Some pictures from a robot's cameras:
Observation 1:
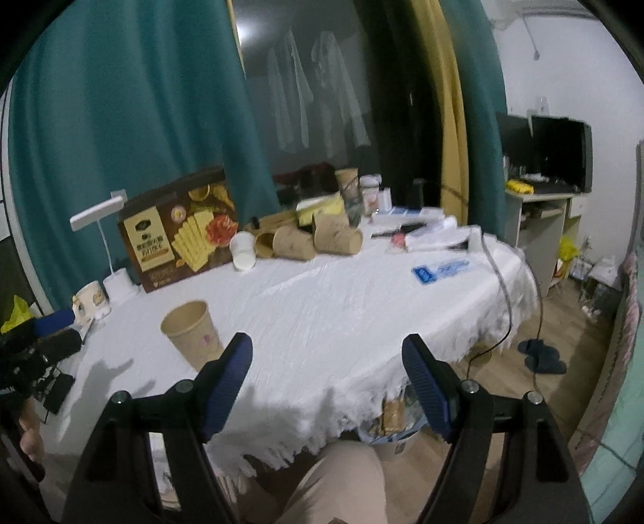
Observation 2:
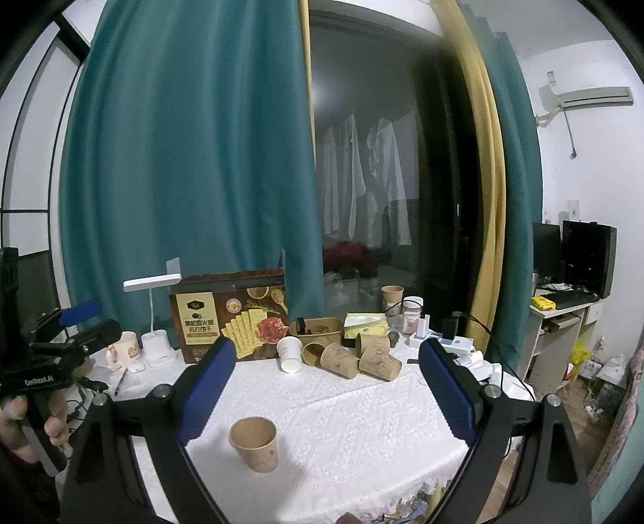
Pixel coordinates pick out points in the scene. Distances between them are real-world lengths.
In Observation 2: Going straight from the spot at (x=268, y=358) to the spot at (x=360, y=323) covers 29 centimeters.
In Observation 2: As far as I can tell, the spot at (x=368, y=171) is 117 centimeters from the camera.
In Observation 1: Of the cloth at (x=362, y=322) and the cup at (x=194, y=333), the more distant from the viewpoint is the cloth.
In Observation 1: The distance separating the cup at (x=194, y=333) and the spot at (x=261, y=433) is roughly 14 centimeters.
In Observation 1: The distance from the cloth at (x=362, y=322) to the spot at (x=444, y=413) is 28 centimeters.
